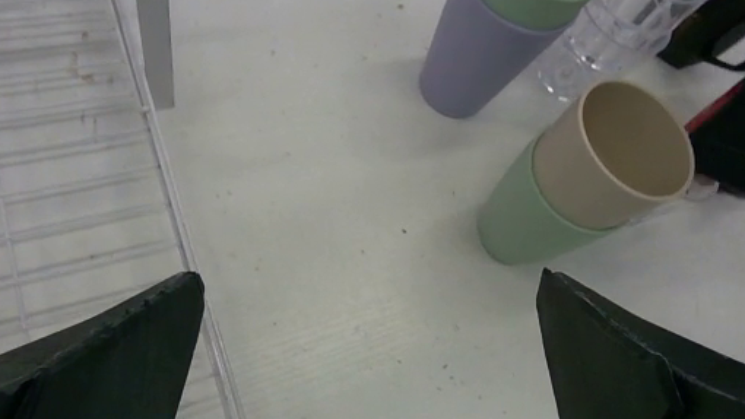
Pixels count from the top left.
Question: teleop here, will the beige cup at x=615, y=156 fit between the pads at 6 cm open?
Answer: nope

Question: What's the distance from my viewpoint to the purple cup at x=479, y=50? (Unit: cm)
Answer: Estimated at 38.4 cm.

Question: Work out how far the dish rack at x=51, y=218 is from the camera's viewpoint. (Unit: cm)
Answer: Somewhere near 35.4 cm.

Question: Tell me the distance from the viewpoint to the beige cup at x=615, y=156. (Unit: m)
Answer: About 0.367 m.

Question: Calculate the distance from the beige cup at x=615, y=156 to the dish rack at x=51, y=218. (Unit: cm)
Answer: That's roughly 36.0 cm.

